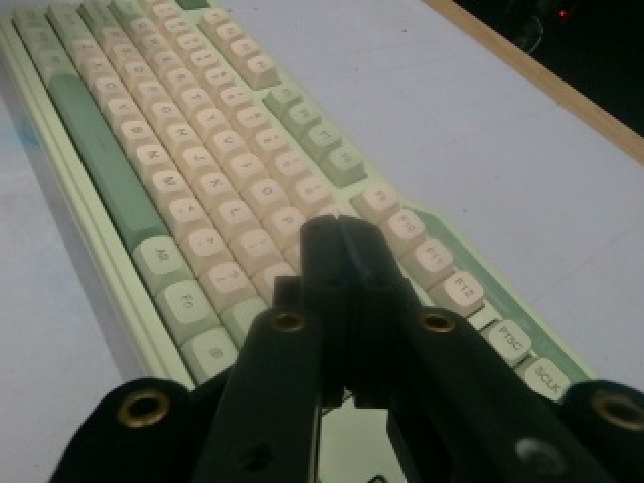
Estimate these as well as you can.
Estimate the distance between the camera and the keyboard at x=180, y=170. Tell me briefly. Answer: The depth of the keyboard at x=180, y=170 is 206 millimeters.
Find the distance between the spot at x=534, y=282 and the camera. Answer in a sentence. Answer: Looking through the camera, the spot at x=534, y=282 is about 257 millimeters away.
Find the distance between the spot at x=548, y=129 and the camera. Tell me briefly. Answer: The spot at x=548, y=129 sits 372 millimeters from the camera.
